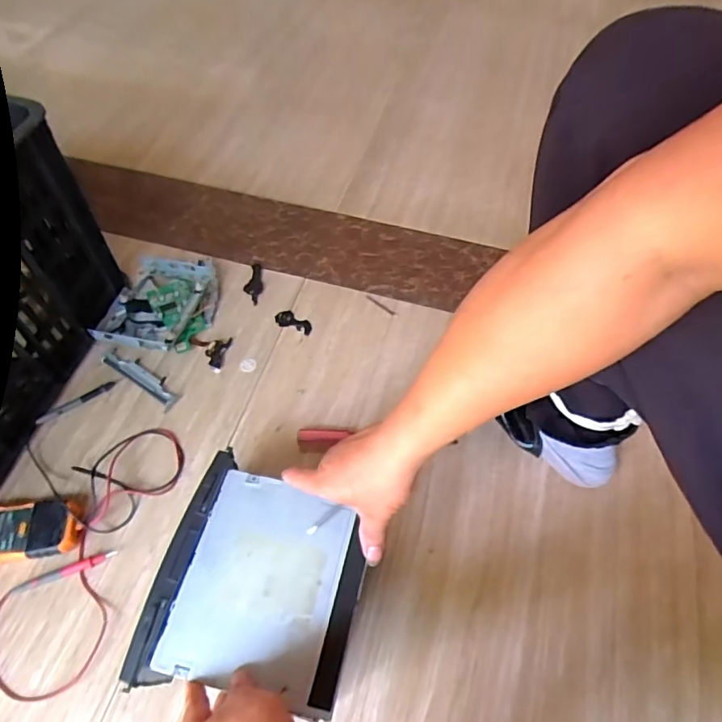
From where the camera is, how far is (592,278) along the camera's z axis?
0.851 ft

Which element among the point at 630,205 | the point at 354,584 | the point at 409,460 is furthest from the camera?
the point at 354,584

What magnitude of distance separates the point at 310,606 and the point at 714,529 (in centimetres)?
31.3

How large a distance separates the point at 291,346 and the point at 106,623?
39.1 cm

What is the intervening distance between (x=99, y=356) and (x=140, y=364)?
0.188 feet

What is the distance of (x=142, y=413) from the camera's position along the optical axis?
691 millimetres

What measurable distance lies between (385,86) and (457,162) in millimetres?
296

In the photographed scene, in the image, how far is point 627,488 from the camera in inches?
25.67

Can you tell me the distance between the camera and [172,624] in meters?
0.46

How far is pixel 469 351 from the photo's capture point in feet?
1.08

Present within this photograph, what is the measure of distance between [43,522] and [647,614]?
0.67 metres

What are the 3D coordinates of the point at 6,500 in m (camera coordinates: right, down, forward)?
(-0.423, 0.166, 0.635)

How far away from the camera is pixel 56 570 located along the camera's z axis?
58.7cm

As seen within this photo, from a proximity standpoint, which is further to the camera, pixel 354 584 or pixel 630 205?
pixel 354 584

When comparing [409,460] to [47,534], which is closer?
[409,460]

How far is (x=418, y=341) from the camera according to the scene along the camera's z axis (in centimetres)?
76.5

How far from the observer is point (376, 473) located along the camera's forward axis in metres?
0.42

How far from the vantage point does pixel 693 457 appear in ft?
1.11

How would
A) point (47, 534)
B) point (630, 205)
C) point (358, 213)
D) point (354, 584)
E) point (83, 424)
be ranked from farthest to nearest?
1. point (358, 213)
2. point (83, 424)
3. point (47, 534)
4. point (354, 584)
5. point (630, 205)

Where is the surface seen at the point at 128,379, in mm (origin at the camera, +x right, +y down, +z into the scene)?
(-310, 24, 709)

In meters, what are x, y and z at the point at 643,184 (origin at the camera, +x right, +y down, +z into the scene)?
(0.128, -0.080, 0.243)

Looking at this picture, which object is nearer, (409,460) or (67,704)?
(409,460)

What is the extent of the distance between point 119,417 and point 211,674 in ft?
1.20
